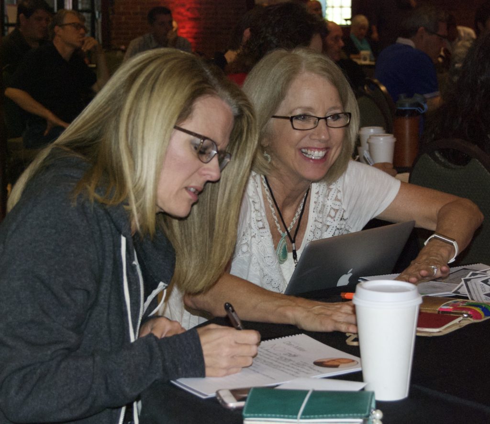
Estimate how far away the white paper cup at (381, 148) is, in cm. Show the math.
Edge pixels: (381, 133), (381, 163)
Actual size ≈ 13.9 cm
Apparent size = 163 - 133 = 30 px
Focal length ≈ 670 px
Distance = focal length × actual size / apparent size = 670 × 13.9 / 30 = 310.4 cm
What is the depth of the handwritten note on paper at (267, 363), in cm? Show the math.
Edge pixels: (172, 383), (345, 352)
Actual size ≈ 32.0 cm
Apparent size = √((345 - 172)² + (383 - 352)²) = 176 px
Distance = focal length × actual size / apparent size = 670 × 32.0 / 176 = 121.8 cm
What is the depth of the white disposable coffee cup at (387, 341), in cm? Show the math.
Edge pixels: (387, 280), (387, 401)
Actual size ≈ 19.4 cm
Apparent size = 401 - 280 = 121 px
Distance = focal length × actual size / apparent size = 670 × 19.4 / 121 = 107.4 cm
